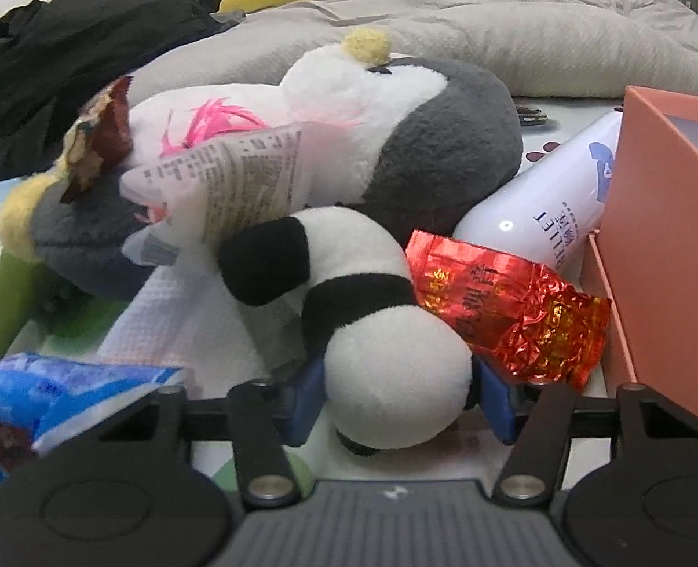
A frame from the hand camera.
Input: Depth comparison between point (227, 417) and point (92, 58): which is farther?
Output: Point (92, 58) is more distant.
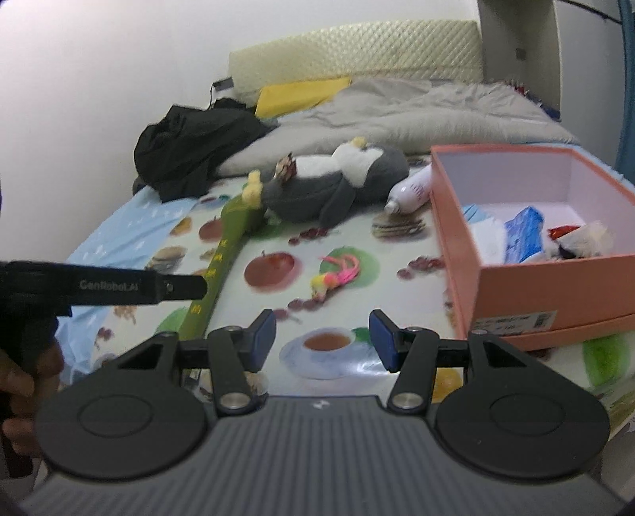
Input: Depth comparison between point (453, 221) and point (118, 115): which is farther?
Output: Point (118, 115) is more distant.
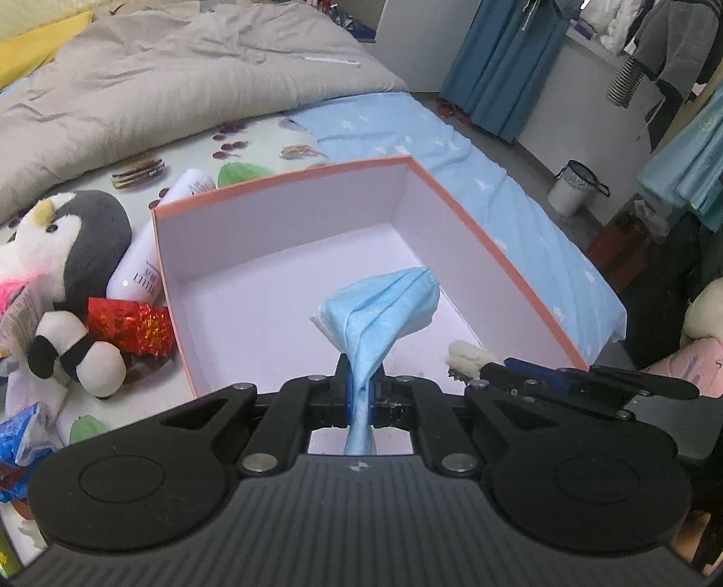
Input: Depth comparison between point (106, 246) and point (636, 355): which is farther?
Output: Point (636, 355) is more distant.
